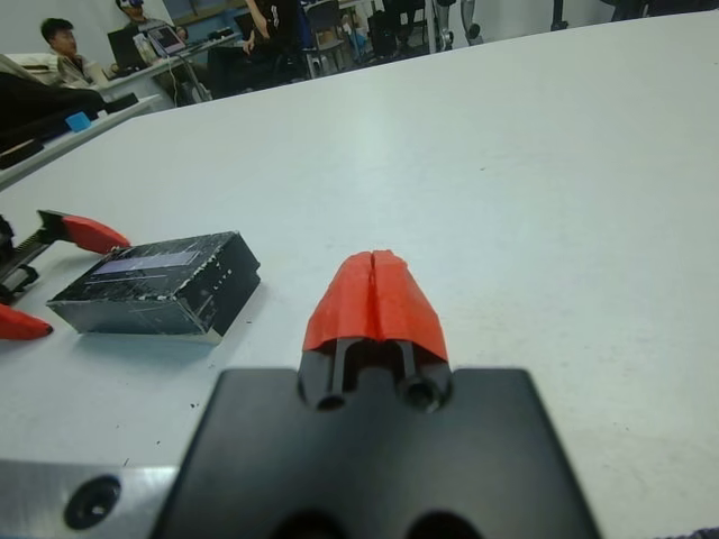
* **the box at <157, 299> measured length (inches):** 4.7
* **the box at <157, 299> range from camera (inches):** 6.0
